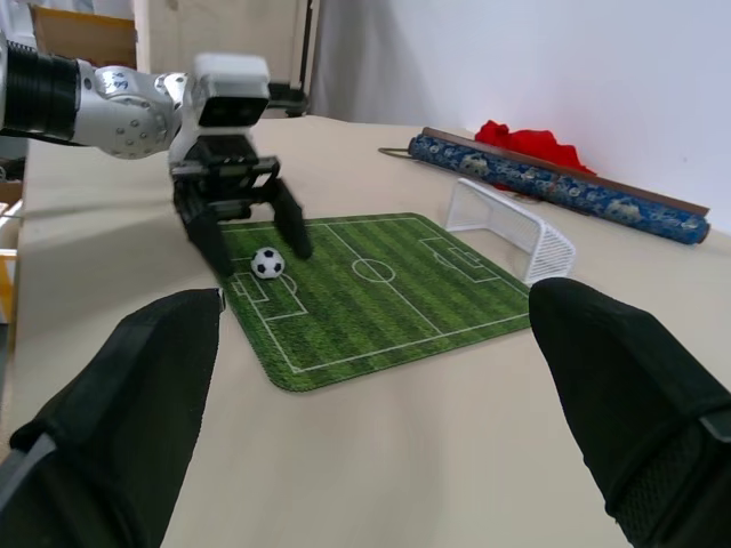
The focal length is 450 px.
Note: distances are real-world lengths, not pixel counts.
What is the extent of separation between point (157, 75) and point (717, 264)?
61.4cm

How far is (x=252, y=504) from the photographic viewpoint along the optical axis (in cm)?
17.0

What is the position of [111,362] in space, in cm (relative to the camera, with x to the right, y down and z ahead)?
(-3.5, 1.3, 6.4)

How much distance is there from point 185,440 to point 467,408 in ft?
0.605

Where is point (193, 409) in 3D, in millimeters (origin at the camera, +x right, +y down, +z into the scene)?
(-31, 26, 84)

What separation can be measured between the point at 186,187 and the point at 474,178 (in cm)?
45.1

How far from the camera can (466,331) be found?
29.6cm

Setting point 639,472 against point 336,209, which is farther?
point 336,209

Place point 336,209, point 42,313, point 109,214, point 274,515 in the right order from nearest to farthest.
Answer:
point 274,515 < point 42,313 < point 109,214 < point 336,209

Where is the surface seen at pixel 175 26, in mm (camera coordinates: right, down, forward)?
(-426, -571, 1026)

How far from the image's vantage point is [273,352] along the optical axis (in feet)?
0.811

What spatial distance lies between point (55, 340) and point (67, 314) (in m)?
0.024

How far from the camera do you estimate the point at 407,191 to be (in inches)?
21.55

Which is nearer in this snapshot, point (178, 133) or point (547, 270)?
point (178, 133)

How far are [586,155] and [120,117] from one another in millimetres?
742

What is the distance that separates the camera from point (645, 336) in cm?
6.9

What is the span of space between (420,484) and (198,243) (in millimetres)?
205

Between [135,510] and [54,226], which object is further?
[54,226]

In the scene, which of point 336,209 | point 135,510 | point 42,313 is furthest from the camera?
point 336,209

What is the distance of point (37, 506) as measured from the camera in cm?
4.8

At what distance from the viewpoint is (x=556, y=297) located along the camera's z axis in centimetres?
8.8

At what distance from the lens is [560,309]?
87mm

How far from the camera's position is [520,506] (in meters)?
0.187
